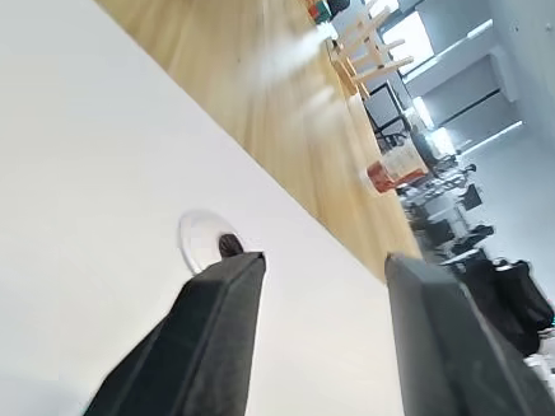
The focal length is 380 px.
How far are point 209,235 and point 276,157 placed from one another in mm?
217

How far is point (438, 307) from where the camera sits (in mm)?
66

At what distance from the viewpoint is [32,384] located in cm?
13.6

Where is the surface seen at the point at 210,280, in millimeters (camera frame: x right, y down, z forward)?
(-13, 15, 78)

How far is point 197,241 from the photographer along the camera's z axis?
24.3 centimetres

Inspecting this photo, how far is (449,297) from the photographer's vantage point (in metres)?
0.07

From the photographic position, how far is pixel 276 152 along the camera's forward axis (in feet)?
1.51

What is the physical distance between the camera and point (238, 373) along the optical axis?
3.04 inches

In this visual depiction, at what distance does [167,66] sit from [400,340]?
321mm

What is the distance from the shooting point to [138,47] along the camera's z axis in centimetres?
30.0

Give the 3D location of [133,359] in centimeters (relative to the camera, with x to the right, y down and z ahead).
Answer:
(-2.3, 2.4, 6.3)

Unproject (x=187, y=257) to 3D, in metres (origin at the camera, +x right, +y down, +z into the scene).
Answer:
(-0.052, 0.029, 0.228)

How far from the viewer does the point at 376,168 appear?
79.6 centimetres

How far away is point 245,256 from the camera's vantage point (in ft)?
0.30
